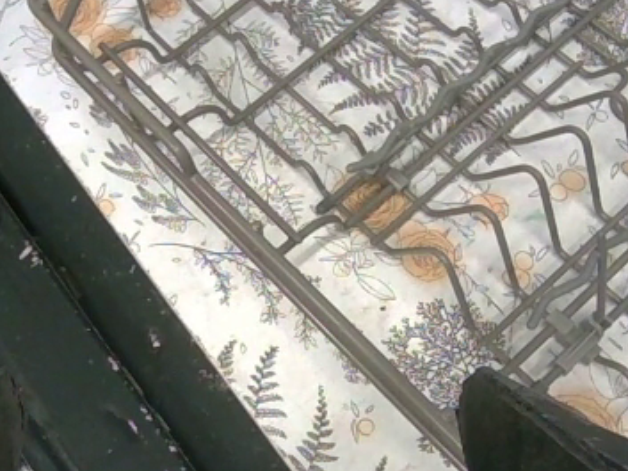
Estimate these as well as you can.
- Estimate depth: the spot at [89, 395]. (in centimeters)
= 35.4
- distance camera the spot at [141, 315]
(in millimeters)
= 375
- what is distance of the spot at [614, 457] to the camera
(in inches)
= 3.9
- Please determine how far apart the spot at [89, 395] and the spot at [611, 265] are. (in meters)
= 0.254
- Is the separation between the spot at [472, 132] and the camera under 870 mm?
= Yes
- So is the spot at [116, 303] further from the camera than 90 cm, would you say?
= No
